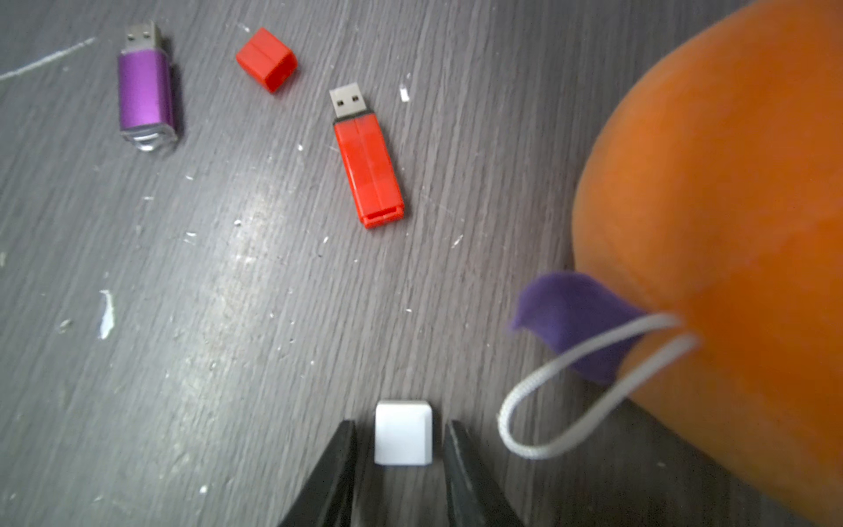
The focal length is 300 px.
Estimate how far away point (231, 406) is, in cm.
10.0
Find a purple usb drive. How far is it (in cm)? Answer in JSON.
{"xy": [147, 123], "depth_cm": 11.1}
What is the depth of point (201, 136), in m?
0.118
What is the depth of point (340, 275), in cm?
10.9
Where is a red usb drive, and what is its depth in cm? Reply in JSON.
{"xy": [373, 182], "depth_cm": 10.7}
